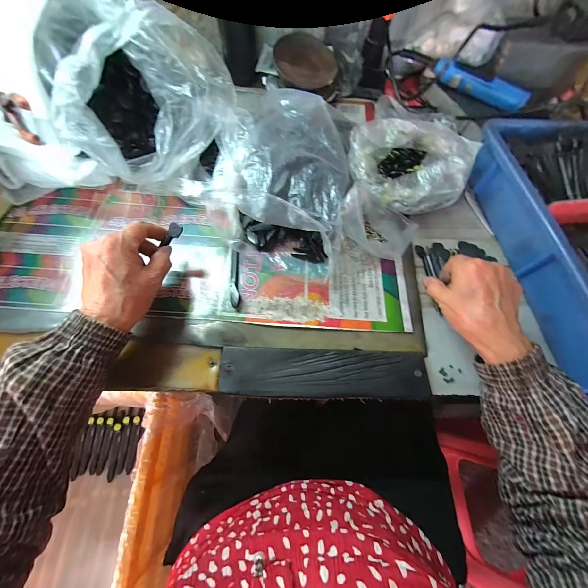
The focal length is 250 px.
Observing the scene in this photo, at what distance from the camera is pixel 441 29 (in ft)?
1.533

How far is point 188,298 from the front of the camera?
0.315 m

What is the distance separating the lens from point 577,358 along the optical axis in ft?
0.912

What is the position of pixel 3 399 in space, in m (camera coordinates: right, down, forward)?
(-0.208, 0.075, 0.182)

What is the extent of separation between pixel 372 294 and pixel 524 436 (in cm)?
19.5

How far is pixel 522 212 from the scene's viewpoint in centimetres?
33.2

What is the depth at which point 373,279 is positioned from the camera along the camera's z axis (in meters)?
0.339

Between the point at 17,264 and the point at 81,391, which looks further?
the point at 17,264

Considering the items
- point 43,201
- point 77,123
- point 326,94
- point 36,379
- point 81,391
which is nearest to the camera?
point 36,379

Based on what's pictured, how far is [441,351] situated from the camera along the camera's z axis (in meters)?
0.306

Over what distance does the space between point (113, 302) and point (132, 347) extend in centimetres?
7.5

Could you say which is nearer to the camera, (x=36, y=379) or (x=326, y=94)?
(x=36, y=379)

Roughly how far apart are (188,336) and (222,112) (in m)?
0.313

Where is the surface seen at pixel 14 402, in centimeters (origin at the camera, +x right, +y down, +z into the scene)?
(-19.9, 7.7, 18.1)

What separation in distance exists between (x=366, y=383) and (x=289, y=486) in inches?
7.15

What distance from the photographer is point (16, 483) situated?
0.612 feet

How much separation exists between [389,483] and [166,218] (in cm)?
50.9

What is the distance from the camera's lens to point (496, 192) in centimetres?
37.3

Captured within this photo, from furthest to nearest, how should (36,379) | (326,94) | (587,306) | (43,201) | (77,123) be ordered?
1. (326,94)
2. (43,201)
3. (77,123)
4. (587,306)
5. (36,379)

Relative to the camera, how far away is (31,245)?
0.330 meters

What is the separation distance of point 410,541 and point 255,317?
31.6cm

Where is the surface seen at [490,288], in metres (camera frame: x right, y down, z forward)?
(0.195, -0.006, 0.252)

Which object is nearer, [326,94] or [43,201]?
[43,201]
